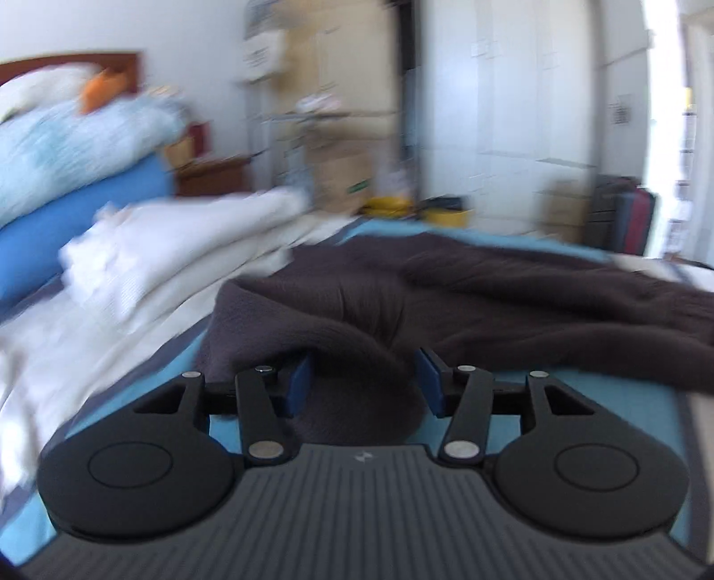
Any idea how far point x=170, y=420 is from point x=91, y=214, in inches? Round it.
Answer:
Estimated: 25 inches.
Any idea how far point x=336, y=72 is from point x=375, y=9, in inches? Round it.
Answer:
Estimated: 19 inches.
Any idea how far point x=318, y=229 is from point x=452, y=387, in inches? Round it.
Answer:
Estimated: 22 inches.
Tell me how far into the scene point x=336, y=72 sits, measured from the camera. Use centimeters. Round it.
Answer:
Somewhere near 174 centimeters.
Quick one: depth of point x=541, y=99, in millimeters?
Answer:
About 1500 millimeters from the camera.
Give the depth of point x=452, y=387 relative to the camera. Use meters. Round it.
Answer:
The depth is 0.10 meters.
